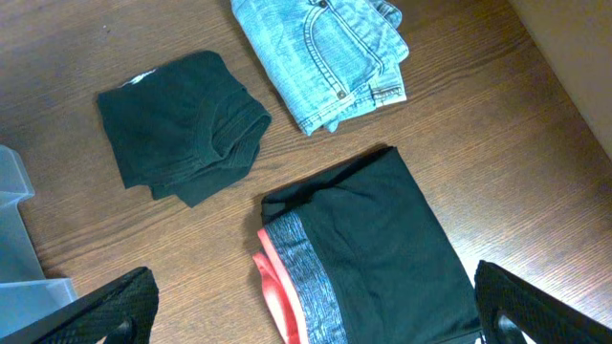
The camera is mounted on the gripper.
**What side-to-side motion aligns the claw with the jeans located at x=325, y=57 in millimetres? Just the number. Positive means right.**
23

**Q: lateral offset of the folded black cloth located at x=182, y=124 from the end effector's fingertips. Measure in millimetres. Just the number. Count right as positive.**
-133

**How much more must the gripper move forward for its fingers to be level with the shorts located at x=372, y=249 in millimetres? Just the number.**
196

**Quick one: depth of the folded black cloth located at x=182, y=124 in millimetres? Just the number.**
336

